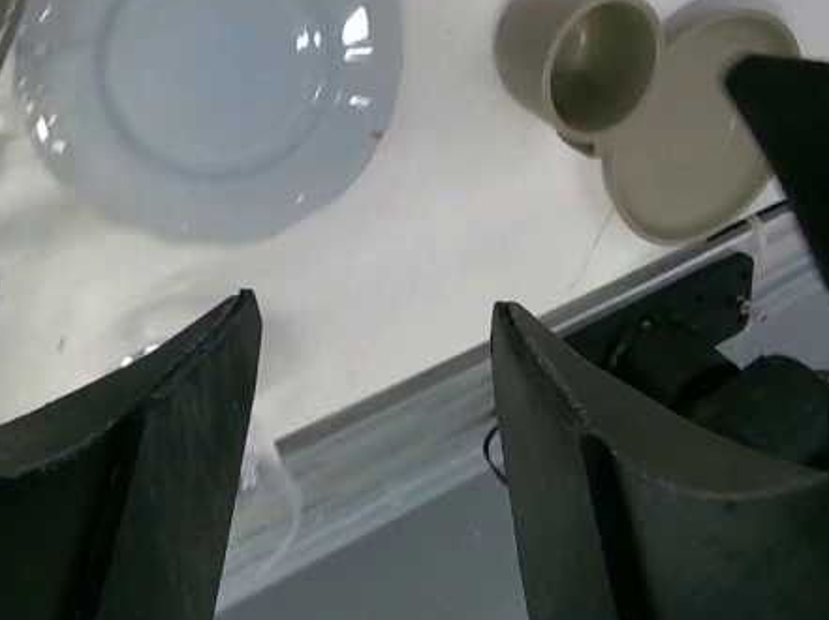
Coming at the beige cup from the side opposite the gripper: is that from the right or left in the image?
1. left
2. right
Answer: 2.
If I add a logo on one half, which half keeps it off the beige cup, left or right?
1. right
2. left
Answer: 2.
